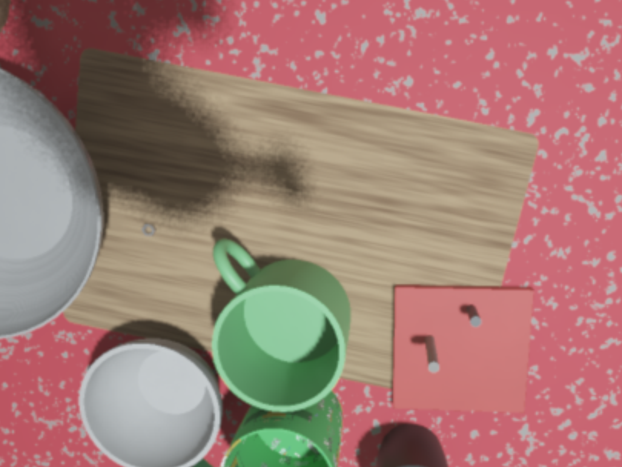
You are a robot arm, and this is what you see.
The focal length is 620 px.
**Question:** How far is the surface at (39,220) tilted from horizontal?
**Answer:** 0 degrees

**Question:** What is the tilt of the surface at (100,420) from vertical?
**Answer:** 13 degrees

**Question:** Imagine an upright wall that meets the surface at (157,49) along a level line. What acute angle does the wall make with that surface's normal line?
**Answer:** 0 degrees

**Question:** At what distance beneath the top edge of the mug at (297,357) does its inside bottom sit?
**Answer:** 3 inches

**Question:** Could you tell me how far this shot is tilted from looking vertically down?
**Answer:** 14 degrees

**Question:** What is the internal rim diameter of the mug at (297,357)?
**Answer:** 4 inches

